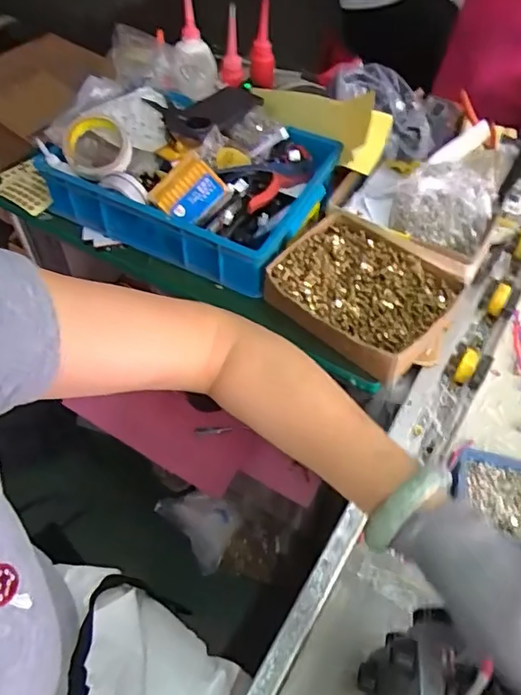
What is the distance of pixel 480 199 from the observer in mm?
751

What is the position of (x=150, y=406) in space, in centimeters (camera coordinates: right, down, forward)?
(-22.1, 11.8, 107.8)

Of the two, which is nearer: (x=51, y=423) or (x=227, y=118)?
(x=227, y=118)

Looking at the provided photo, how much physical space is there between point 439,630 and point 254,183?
2.045 ft

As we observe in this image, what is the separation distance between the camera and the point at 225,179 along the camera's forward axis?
2.429 feet

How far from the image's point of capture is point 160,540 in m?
1.24

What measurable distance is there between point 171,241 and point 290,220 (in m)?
0.16

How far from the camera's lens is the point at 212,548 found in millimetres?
1223

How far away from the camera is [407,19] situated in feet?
5.24

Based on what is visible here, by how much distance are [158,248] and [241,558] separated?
0.78 meters

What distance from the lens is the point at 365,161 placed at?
78.3 cm

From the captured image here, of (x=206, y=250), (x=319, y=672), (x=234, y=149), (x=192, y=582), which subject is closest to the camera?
(x=319, y=672)

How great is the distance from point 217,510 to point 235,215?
775 mm

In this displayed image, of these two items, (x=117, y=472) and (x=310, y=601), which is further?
(x=117, y=472)

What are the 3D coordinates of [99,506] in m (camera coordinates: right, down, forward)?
(-0.379, 0.375, 1.271)

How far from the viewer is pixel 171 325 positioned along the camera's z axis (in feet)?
1.24

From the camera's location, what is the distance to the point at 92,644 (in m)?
0.49

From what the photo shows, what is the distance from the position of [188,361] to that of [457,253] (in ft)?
1.63

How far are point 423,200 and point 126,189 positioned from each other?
411 mm

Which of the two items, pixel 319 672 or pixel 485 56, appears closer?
pixel 319 672

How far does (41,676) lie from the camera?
276mm

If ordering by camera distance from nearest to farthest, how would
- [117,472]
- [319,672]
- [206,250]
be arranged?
[319,672] < [206,250] < [117,472]

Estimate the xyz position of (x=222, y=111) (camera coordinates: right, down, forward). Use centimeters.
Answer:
(-5.9, -36.9, 84.2)
